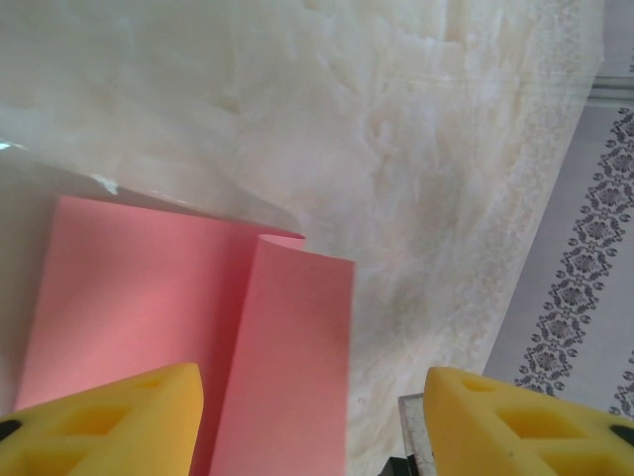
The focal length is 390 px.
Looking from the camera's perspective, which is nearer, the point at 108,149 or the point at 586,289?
the point at 108,149

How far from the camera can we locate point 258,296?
132 millimetres

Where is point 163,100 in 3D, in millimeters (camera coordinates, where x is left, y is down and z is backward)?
(40, -38, -106)

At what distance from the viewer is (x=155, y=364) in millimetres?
131

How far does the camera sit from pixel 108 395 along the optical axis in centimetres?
7.3

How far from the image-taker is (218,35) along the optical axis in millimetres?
112

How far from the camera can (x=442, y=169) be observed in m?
0.260

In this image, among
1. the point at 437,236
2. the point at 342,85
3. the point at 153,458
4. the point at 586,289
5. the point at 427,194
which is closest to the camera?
the point at 153,458

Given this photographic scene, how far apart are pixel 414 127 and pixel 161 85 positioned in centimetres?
14.9

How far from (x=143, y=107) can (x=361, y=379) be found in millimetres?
221

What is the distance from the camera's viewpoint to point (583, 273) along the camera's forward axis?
2.168ft

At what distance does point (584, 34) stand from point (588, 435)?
0.561 metres

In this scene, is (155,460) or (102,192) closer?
(155,460)

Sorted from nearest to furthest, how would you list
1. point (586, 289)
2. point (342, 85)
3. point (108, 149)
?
1. point (108, 149)
2. point (342, 85)
3. point (586, 289)

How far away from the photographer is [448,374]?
0.273ft

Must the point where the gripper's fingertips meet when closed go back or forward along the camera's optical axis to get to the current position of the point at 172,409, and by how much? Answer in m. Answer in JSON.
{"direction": "back", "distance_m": 0.018}

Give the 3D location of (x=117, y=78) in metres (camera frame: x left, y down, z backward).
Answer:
(0.048, -0.040, -0.095)

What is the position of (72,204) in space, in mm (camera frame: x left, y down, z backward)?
(59, -9, -97)

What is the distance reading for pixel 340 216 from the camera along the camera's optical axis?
18.6 cm

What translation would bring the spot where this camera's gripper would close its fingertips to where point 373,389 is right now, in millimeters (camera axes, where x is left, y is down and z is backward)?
(-46, 74, -192)

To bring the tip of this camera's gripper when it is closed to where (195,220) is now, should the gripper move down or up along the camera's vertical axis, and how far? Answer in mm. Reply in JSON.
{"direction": "up", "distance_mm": 41}

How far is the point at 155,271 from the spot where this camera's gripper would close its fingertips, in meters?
0.061

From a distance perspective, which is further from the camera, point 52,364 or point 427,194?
point 427,194

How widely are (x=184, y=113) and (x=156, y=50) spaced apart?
0.018 m

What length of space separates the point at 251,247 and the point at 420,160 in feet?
0.434

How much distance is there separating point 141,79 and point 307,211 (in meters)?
0.085

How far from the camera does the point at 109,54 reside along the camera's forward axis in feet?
0.303
